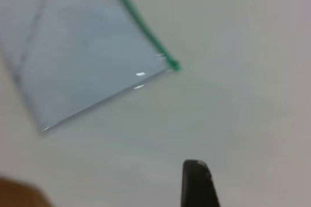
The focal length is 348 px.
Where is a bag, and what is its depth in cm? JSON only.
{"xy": [73, 41], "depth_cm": 57.9}
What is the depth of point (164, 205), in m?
0.453
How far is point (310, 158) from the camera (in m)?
0.499
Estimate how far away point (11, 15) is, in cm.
59.9
